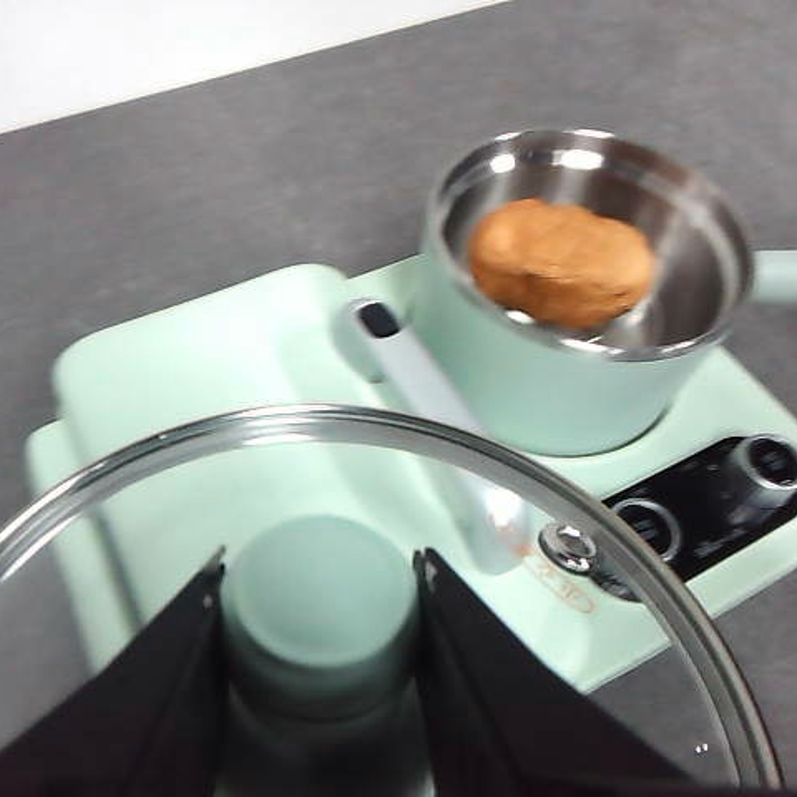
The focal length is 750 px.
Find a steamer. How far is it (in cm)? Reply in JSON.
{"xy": [533, 379], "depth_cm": 34.9}
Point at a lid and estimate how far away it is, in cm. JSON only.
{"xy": [326, 600], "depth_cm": 10.6}
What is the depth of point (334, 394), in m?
0.369
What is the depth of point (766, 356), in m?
0.514
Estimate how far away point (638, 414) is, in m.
0.371
